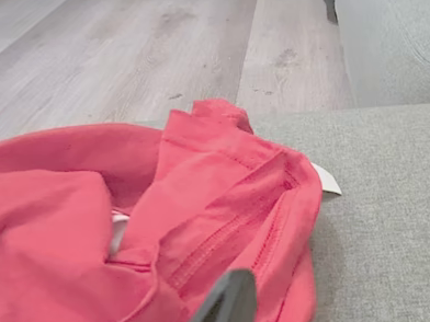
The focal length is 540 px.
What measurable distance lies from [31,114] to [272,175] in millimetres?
1262

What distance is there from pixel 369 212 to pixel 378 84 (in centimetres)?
47.7

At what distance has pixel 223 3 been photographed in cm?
210.1

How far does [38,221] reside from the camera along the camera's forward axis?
0.225 metres

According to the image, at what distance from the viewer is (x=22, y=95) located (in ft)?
5.053

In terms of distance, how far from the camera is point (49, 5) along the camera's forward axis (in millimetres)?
2329

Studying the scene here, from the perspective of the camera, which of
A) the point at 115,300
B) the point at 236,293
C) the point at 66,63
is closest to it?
the point at 236,293

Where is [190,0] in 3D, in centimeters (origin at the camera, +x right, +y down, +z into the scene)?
(-7.5, -59.1, 219.2)

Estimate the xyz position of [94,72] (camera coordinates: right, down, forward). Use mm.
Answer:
(-307, -230, 1622)

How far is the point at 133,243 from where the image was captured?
0.697ft

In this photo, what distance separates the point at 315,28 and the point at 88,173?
5.226ft

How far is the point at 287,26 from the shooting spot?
5.915ft

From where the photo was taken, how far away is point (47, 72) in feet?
5.453

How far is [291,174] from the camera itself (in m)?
0.250

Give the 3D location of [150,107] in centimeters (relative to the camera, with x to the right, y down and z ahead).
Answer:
(-14.1, -12.0, 137.1)

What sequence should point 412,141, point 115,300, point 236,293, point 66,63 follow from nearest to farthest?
point 236,293, point 115,300, point 412,141, point 66,63

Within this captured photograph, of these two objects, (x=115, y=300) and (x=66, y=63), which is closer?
(x=115, y=300)

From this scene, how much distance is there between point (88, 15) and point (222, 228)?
6.635ft

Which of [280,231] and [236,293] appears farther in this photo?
[280,231]

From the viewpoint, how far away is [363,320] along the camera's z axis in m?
0.192

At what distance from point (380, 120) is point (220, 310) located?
289 mm

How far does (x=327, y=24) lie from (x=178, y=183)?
1.619m

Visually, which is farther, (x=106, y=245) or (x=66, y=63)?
(x=66, y=63)
